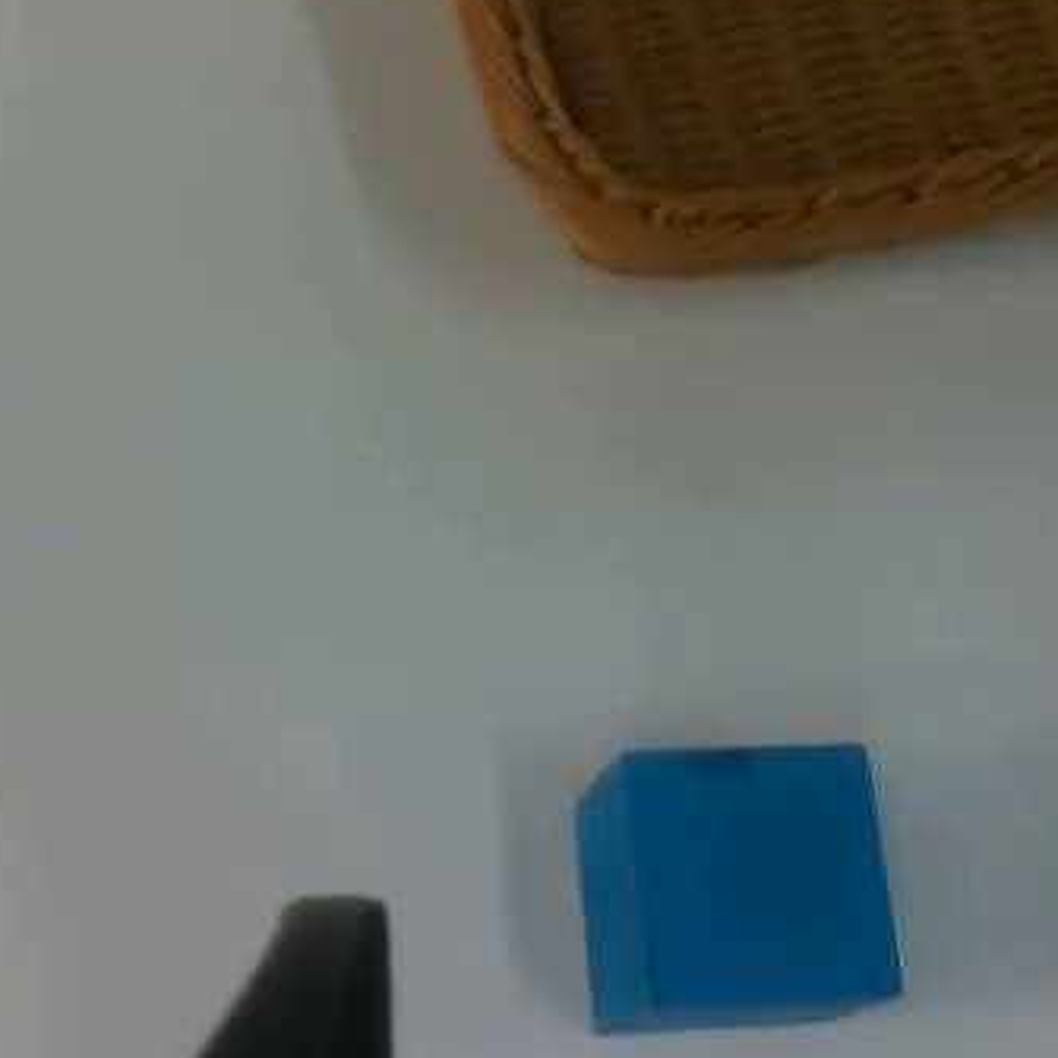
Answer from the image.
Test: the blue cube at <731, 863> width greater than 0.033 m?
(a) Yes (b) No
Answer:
(a) Yes
